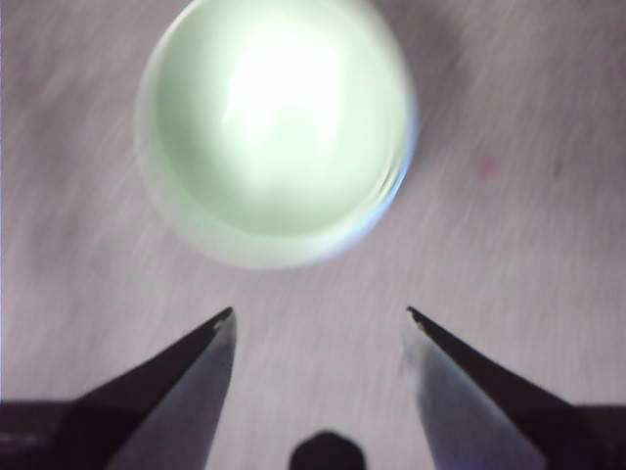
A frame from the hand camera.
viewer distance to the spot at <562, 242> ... 0.25 meters
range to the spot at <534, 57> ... 0.26 meters
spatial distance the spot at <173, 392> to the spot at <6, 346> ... 0.37 meters
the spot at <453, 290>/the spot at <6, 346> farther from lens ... the spot at <6, 346>
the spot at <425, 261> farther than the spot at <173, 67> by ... 0.04 meters
